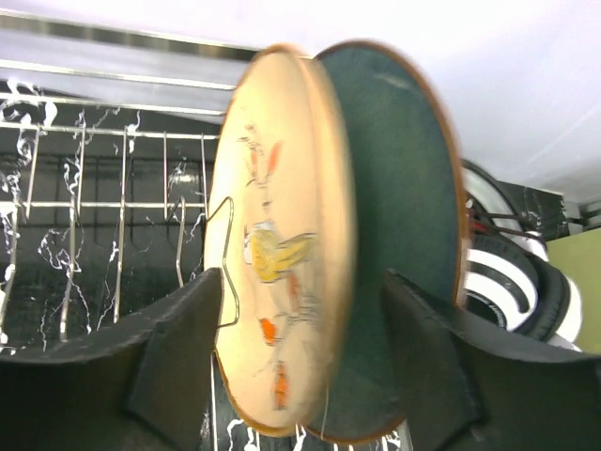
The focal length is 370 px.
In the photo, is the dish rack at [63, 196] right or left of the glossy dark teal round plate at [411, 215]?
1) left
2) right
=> 1)
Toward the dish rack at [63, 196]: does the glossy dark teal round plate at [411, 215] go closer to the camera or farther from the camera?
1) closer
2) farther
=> 2)
